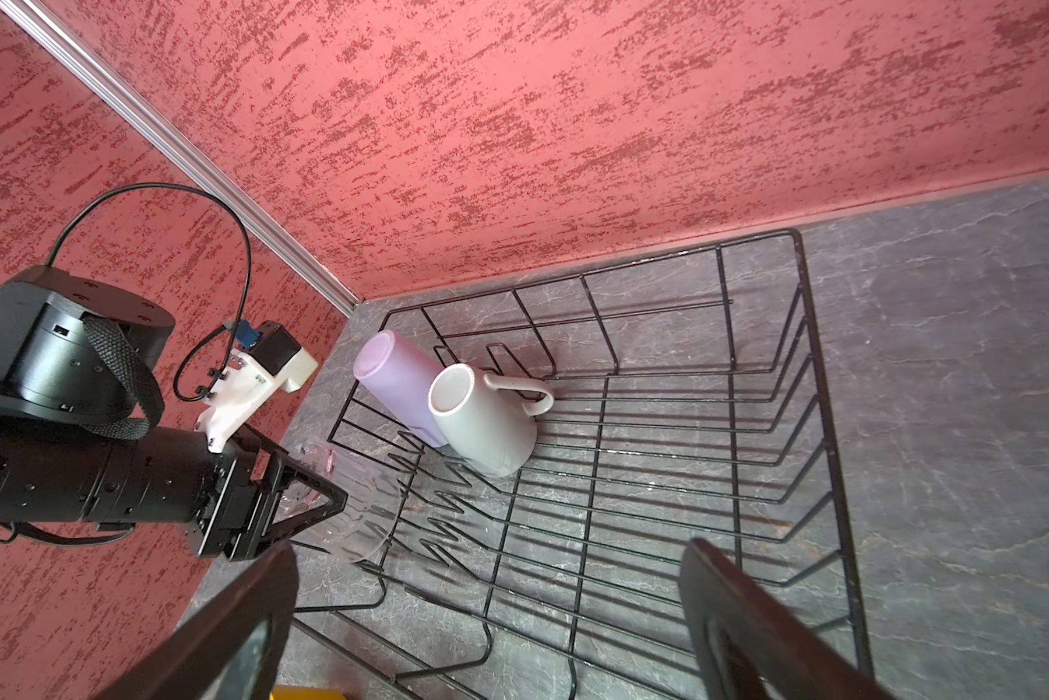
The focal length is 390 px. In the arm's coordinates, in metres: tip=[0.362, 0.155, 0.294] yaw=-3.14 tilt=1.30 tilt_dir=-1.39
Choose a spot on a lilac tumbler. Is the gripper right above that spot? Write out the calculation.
Lilac tumbler: at (395, 387)
Spot straight below the gripper: (704, 693)
Offset right in the picture ≈ -0.198 m
Offset up in the picture ≈ 0.230 m
Picture right, in the arm's axes = (cos(yaw), sin(yaw)) = (cos(-3.14), sin(-3.14)) = (-1.000, -0.002)
Picture up, in the arm's axes = (-sin(yaw), cos(yaw)) = (0.002, -1.000)
Move = offset right * picture right + offset up * picture up = -0.198 * (-1.000, -0.002) + 0.230 * (0.002, -1.000) = (0.198, -0.230) m
Target = tip + move = (0.362, 0.155) + (0.198, -0.230) = (0.560, -0.075) m
Distance to move = sqrt(0.198^2 + (-0.230)^2) = 0.303 m
Lined up (within 0.02 m)? 0.303 >= 0.02, so no
